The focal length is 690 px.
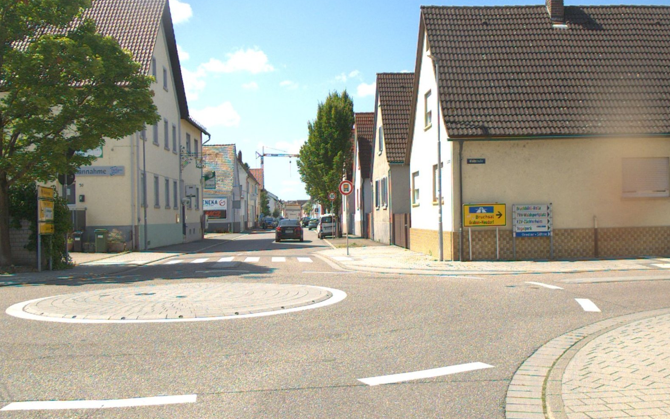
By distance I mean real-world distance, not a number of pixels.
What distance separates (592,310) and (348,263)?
13.2 meters

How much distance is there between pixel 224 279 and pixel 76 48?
922 centimetres

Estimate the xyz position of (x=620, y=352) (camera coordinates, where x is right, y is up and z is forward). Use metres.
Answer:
(3.03, -1.45, 7.31)

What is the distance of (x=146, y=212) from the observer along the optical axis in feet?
115

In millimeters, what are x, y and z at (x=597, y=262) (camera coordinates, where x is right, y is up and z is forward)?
(7812, -1496, 20501)

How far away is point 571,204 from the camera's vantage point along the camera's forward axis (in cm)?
2226

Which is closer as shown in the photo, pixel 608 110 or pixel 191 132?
pixel 608 110

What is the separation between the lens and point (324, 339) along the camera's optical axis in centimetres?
843

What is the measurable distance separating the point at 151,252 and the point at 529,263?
19.5 metres

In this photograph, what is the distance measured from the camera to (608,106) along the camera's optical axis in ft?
75.8

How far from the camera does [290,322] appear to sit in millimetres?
9713

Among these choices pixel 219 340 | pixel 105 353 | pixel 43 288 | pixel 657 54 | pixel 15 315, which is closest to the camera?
pixel 105 353

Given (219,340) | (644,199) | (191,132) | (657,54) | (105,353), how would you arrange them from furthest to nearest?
(191,132)
(657,54)
(644,199)
(219,340)
(105,353)

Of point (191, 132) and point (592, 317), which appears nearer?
point (592, 317)

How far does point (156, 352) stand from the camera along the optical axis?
7.76 m

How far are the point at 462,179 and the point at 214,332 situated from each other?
14.4 meters

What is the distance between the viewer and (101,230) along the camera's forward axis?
34340 millimetres

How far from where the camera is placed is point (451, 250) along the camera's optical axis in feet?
73.2

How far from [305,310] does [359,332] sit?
1.86 metres

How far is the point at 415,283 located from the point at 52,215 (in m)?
13.0

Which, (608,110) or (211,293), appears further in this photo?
(608,110)

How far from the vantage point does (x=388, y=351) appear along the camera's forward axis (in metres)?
7.73

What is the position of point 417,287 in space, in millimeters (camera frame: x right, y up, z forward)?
(1675, -1512, 13981)
